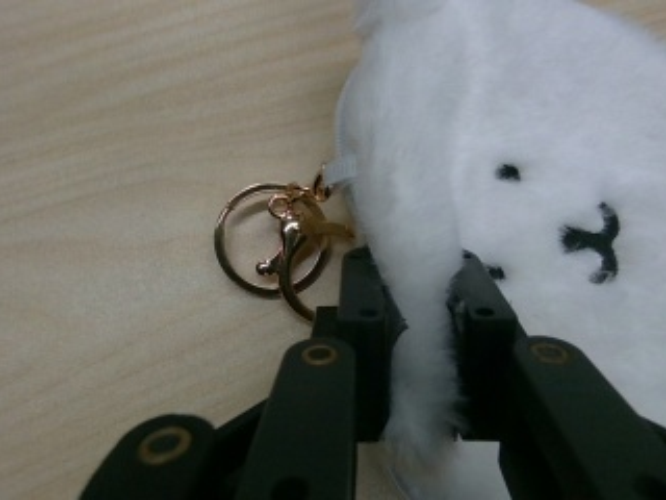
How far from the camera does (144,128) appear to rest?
127 millimetres

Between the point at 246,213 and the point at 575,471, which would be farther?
the point at 246,213

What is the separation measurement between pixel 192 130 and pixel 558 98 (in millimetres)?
105

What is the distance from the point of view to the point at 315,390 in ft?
0.210

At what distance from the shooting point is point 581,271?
0.117m

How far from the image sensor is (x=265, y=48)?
0.441ft

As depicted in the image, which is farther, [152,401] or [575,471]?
[152,401]

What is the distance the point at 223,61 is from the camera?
5.22 inches

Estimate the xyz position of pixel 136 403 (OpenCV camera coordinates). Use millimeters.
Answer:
(-47, 37, 112)

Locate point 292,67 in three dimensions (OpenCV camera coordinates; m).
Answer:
(-0.012, -0.054, 0.134)

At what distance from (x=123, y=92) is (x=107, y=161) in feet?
0.067

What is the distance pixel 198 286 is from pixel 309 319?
29 mm

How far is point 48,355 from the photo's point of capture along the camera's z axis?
0.372 feet

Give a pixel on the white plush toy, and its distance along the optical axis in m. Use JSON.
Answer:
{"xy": [575, 196], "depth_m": 0.122}

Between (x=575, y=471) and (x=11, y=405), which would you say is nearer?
(x=575, y=471)

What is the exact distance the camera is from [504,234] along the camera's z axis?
11.9cm

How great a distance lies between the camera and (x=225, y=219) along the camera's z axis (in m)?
0.123

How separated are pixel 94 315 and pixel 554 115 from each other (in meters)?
0.135
